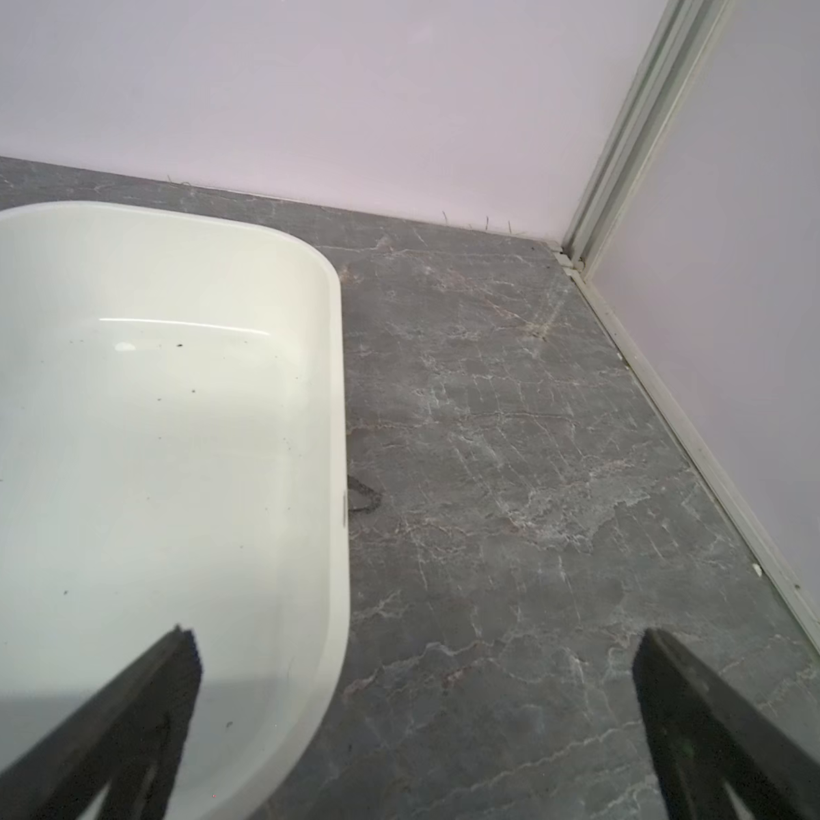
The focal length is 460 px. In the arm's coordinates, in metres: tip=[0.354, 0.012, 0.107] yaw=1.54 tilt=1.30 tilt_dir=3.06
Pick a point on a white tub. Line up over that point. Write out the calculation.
White tub: pixel (35, 462)
Spot straight below the gripper: (358, 765)
Offset right in the picture ≈ -0.151 m
Offset up in the picture ≈ 0.094 m
Picture right, in the arm's axes = (cos(yaw), sin(yaw)) = (cos(1.54), sin(1.54)) = (0.031, 1.000)
Picture up, in the arm's axes = (-sin(yaw), cos(yaw)) = (-1.000, 0.031)
Move = offset right · picture right + offset up · picture up = -0.151 · (0.031, 1.000) + 0.094 · (-1.000, 0.031) = (-0.099, -0.148) m
Target = tip + move = (0.354, 0.012) + (-0.099, -0.148) = (0.255, -0.136) m
Length of the move = √((-0.099)² + (-0.148)²) = 0.178 m
Lined up to begin with (within 0.02 m)? 0.178 ≥ 0.02, so no
